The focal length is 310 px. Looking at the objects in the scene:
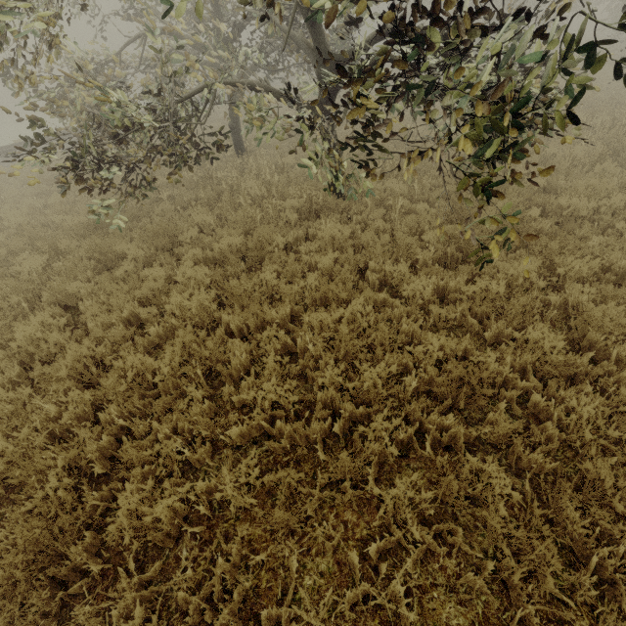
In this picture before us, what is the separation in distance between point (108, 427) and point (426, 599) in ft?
12.5

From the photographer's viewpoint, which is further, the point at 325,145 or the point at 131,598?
the point at 325,145

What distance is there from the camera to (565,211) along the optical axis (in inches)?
253

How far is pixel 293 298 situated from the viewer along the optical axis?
543cm

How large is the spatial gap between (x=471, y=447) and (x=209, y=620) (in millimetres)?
2954

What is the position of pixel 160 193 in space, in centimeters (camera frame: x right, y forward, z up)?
(-459, 944, 361)

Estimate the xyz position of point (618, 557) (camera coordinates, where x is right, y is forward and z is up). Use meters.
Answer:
(2.50, 2.56, -2.00)

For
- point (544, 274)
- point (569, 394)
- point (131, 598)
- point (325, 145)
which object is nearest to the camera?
point (131, 598)

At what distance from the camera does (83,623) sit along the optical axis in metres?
2.74

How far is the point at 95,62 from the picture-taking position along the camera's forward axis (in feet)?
31.6

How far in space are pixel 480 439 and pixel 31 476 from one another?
15.9 ft

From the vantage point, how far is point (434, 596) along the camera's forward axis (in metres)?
2.65

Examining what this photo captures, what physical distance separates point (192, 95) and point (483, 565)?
8.30 meters

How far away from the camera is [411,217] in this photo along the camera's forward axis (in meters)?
6.55

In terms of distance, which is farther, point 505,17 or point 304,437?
point 505,17

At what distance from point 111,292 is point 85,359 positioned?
179 cm

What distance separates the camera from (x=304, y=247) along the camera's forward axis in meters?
6.77

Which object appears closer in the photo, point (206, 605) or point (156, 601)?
point (206, 605)

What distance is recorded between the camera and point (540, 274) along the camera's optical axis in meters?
5.30

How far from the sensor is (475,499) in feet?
10.3

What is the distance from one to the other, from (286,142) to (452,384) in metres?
12.9

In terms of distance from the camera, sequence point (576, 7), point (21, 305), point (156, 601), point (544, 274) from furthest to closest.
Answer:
point (576, 7)
point (21, 305)
point (544, 274)
point (156, 601)

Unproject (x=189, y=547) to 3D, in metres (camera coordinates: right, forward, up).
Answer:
(-1.22, 3.09, -2.32)
